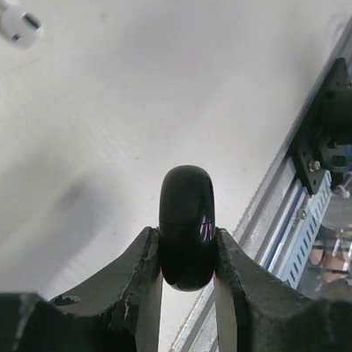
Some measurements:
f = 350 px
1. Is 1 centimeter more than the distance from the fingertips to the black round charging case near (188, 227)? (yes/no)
no
